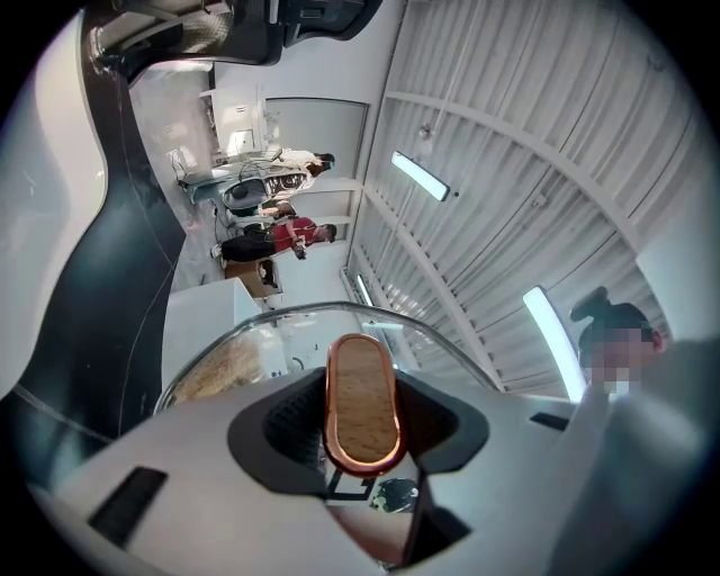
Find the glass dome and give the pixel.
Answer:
(296, 323)

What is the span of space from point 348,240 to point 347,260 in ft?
2.151

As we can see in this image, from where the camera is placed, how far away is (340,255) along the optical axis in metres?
5.275

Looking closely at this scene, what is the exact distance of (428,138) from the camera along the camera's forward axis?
1.574m

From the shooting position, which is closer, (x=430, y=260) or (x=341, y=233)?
(x=430, y=260)

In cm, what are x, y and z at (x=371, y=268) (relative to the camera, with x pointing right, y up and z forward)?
(30.7, 46.0, 444.0)

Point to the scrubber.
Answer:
(221, 369)

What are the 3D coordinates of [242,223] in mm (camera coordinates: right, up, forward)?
(-1991, 1059, 2445)

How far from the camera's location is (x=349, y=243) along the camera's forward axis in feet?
16.736

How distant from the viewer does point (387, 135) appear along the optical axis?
258.8 centimetres

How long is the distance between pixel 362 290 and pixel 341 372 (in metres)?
4.341

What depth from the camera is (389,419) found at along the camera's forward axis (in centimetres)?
7.5

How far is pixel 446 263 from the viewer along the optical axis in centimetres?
226.1

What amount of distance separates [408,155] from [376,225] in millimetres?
1698

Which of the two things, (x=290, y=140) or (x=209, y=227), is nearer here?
(x=209, y=227)

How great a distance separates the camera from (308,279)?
16.121ft

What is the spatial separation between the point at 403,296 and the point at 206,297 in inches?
125.32

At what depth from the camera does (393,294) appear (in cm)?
378.3

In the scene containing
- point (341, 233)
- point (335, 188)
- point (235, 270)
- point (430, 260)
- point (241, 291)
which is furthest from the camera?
point (341, 233)
